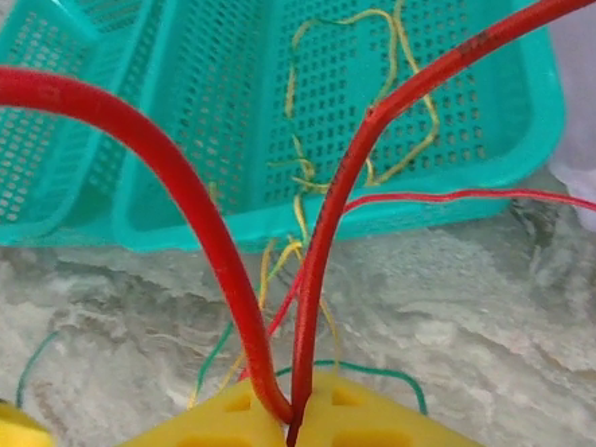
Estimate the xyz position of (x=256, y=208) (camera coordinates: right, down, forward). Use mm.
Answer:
(-33, -12, 414)

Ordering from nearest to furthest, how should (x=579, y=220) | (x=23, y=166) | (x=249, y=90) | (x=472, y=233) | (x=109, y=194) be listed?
(x=579, y=220) → (x=472, y=233) → (x=109, y=194) → (x=249, y=90) → (x=23, y=166)

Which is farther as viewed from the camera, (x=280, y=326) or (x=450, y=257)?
(x=280, y=326)

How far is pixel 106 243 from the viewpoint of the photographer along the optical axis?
485 mm

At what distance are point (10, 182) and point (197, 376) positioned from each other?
341 mm

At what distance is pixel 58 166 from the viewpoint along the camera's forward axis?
23.11 inches

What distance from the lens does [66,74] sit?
0.625 m

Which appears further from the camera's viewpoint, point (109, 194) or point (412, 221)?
point (109, 194)

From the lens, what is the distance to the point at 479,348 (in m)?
0.297

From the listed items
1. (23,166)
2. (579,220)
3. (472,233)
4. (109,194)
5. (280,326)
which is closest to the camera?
(579,220)

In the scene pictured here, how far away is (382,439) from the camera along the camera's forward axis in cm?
7.3

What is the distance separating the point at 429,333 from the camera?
31.3 cm

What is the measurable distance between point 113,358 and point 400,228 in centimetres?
25.7

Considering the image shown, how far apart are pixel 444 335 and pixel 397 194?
108mm

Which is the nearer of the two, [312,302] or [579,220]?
[312,302]

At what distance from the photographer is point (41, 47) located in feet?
1.978

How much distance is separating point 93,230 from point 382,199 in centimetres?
25.2

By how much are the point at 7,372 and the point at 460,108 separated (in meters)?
0.459

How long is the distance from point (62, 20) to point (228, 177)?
0.376m

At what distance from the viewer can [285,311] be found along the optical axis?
14.36 inches

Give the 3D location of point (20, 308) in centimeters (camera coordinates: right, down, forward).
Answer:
(-27.6, 8.5, 51.7)

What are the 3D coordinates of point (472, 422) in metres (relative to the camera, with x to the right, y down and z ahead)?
(0.093, 0.105, 0.283)

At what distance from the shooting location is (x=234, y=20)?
1.541 feet
